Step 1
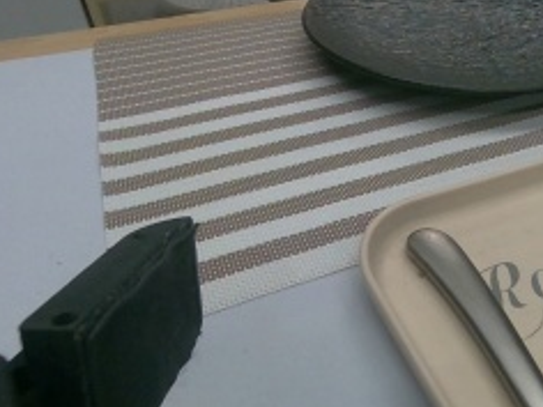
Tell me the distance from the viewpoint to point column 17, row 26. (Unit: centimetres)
127.2 cm
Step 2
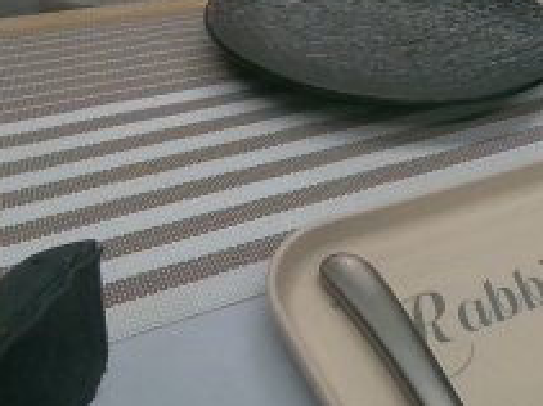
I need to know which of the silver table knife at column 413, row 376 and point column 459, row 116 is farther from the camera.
point column 459, row 116
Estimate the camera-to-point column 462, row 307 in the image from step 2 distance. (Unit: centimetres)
18.6 cm
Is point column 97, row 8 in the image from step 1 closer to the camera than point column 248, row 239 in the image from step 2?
no
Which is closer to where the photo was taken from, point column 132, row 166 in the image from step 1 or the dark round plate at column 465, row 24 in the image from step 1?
point column 132, row 166 in the image from step 1
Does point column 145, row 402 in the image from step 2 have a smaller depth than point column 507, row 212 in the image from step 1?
yes
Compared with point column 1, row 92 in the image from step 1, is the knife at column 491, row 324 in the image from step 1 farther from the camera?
no
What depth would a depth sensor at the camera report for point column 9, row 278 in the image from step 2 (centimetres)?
8.2 cm
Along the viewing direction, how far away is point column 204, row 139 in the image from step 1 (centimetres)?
26.8 cm
